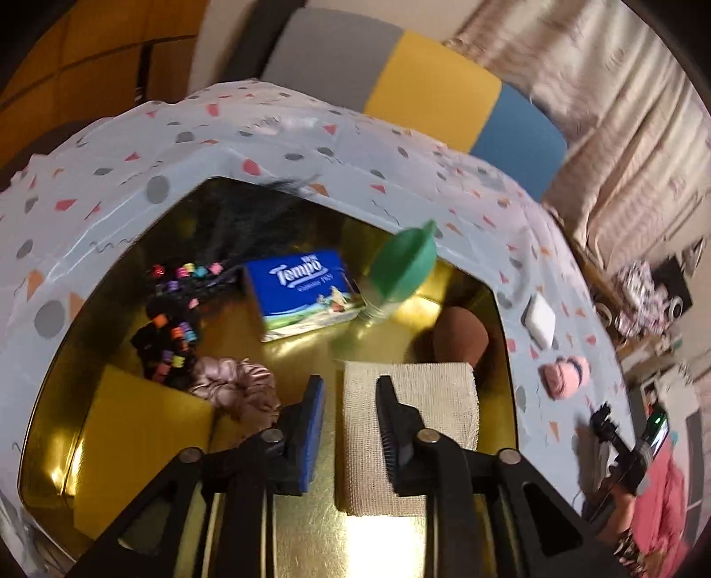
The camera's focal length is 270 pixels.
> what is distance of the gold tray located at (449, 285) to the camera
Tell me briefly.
Around 24.2 cm.
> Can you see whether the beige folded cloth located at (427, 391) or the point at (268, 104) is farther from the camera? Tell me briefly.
The point at (268, 104).
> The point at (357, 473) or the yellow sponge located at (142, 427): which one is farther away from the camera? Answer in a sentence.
It's the point at (357, 473).
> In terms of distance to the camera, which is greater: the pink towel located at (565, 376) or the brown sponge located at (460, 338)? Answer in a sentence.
The pink towel is farther.
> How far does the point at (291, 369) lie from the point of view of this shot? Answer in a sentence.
That's 17.5 cm.
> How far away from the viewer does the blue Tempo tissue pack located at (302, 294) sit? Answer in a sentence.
The blue Tempo tissue pack located at (302, 294) sits about 17.2 cm away.
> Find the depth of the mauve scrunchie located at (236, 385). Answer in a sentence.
That's 14.2 cm.
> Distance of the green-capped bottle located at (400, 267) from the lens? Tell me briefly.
Approximately 15.9 cm.
